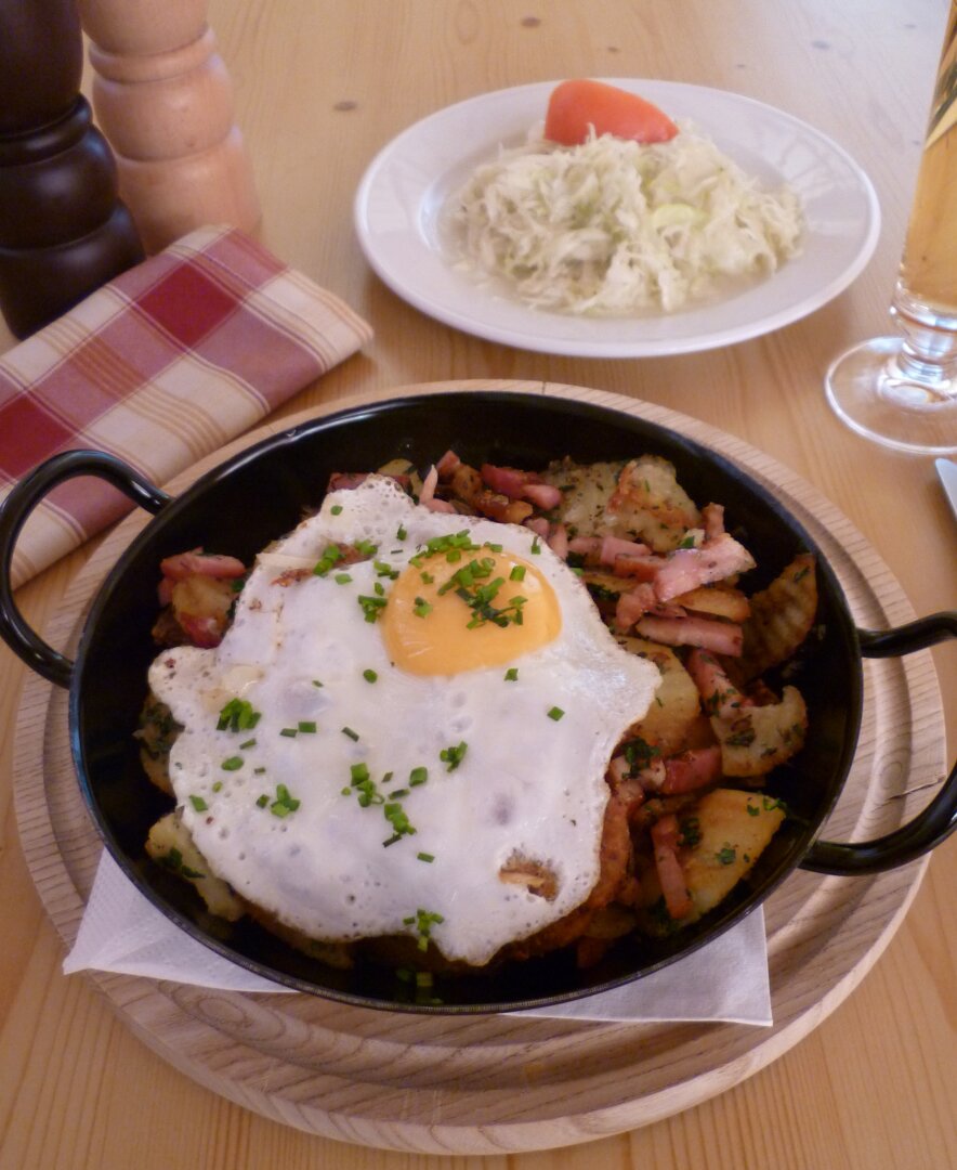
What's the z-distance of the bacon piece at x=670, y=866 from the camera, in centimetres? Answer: around 37.1 cm
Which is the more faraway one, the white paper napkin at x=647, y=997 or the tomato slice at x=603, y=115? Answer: the tomato slice
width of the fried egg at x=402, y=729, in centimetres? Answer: around 12.5 cm
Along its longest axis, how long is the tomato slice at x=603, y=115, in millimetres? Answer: around 58 mm
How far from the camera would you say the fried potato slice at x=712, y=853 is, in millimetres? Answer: around 369 mm
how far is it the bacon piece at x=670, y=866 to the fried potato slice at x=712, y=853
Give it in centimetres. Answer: around 1.2 cm
